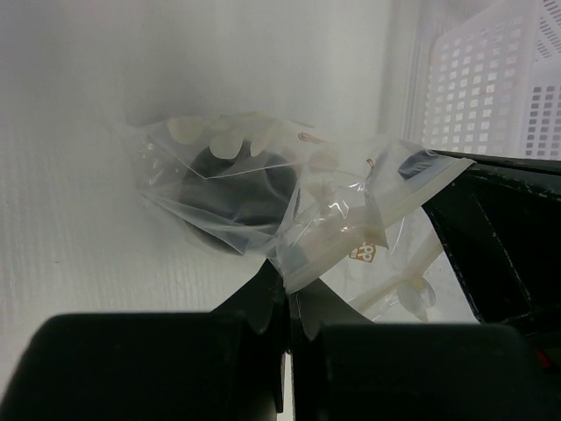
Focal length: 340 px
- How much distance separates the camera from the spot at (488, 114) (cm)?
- 29.1 centimeters
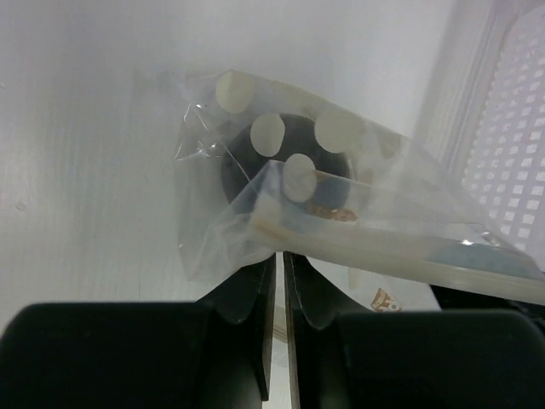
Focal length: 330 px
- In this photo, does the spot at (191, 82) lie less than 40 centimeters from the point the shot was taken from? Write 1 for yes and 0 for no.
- 1
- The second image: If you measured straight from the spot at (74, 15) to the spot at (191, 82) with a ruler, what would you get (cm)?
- 5.6 centimeters
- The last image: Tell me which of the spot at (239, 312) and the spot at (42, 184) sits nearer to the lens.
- The spot at (239, 312)
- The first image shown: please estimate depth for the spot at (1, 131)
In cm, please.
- 14.9 centimeters
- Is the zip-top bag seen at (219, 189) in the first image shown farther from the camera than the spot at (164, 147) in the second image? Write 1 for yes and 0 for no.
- 1
